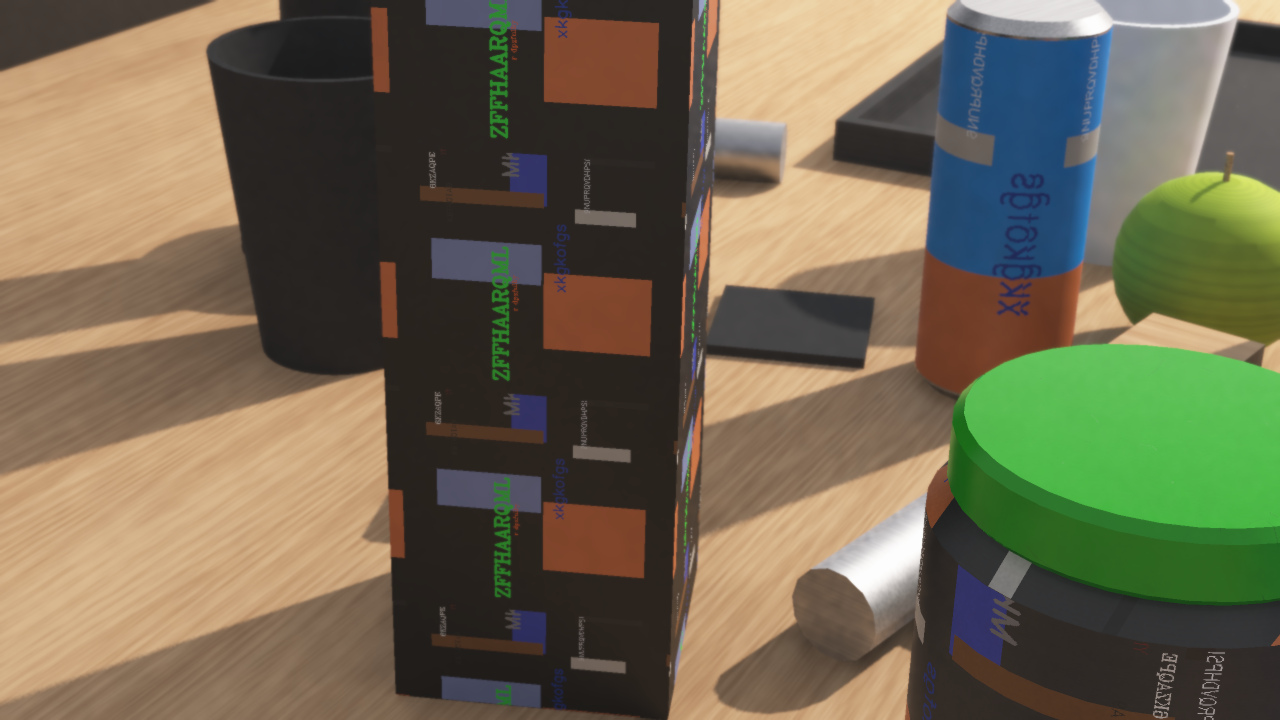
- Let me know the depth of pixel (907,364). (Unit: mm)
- ~690 mm
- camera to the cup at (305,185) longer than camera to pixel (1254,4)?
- no
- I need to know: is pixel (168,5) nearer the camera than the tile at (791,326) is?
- no
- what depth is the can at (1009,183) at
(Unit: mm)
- ~622 mm
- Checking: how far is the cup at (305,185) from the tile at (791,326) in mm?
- ~187 mm
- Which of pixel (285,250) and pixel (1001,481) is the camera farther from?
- pixel (285,250)
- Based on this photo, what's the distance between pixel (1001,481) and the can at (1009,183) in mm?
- ~300 mm
